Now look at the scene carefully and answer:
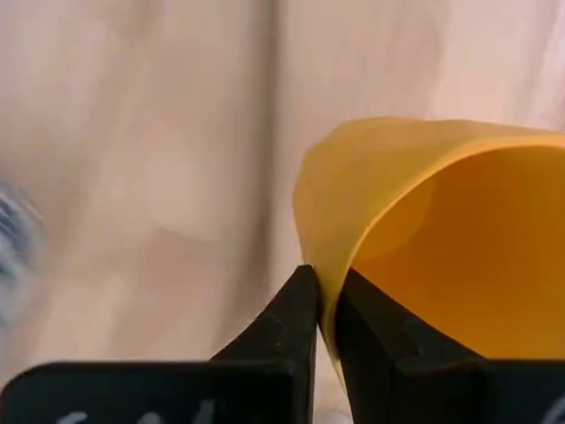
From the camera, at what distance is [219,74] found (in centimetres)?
24.3

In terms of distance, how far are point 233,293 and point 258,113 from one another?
13.9cm

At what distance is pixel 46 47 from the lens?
0.695ft

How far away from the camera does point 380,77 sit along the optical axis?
24.4 cm

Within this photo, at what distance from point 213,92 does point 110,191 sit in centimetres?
9.2

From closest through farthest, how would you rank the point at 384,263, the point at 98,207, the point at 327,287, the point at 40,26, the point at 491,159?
the point at 327,287 → the point at 491,159 → the point at 384,263 → the point at 40,26 → the point at 98,207

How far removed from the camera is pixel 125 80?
22.9cm

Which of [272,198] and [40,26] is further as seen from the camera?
[272,198]

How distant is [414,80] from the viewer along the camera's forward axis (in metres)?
0.25

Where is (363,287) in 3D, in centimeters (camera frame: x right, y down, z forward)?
(1.9, 1.8, 8.8)

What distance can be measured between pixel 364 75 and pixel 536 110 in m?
0.18

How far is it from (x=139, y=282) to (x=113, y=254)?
0.03 m

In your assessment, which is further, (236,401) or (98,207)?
(98,207)

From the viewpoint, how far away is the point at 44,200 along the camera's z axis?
0.24m

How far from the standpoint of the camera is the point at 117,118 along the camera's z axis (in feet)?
0.77

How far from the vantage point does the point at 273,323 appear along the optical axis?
0.07 m

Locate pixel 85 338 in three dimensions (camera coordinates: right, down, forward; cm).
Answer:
(-14.3, 9.2, 27.9)

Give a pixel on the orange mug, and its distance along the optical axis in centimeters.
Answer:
(471, 236), 14.9 centimeters
